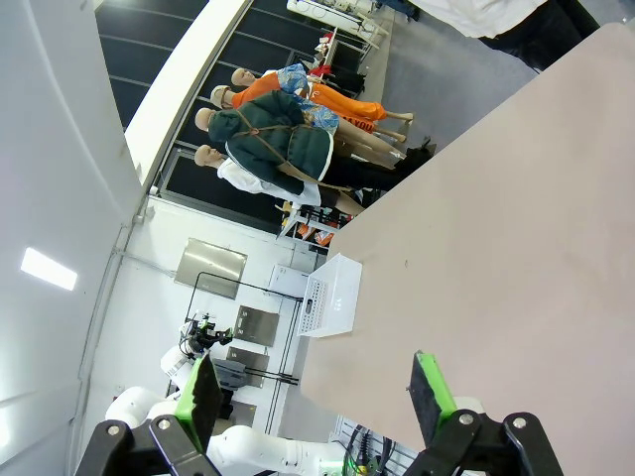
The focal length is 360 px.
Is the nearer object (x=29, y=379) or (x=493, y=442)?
(x=493, y=442)

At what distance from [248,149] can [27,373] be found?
2.399 meters

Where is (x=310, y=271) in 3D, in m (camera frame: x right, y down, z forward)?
(-0.114, 0.245, 4.569)

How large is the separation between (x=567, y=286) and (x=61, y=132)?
8.152ft

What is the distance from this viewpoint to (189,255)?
413.4 cm

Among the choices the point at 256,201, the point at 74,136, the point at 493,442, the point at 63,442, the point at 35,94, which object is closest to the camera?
the point at 493,442

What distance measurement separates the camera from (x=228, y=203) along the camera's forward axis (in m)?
4.493

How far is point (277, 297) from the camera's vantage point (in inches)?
172.17

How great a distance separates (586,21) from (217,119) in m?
1.922

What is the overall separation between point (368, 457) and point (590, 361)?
0.745 m

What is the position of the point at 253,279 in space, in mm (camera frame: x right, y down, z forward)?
(-793, 330, 4321)

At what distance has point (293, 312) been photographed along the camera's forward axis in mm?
4400

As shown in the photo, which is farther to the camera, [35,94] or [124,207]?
[124,207]

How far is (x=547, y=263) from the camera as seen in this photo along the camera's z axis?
392 mm

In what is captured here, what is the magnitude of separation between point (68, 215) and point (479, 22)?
2785mm

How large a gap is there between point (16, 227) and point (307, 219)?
2389mm

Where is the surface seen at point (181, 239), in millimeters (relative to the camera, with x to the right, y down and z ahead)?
(-1664, -150, 4147)

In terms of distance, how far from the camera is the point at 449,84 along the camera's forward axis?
2.481m

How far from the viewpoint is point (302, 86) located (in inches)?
90.21

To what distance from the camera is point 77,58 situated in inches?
61.67

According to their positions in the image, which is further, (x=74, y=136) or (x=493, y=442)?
(x=74, y=136)

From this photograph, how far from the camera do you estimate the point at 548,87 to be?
1.437ft

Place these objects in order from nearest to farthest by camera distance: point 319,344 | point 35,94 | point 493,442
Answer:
point 493,442 → point 319,344 → point 35,94
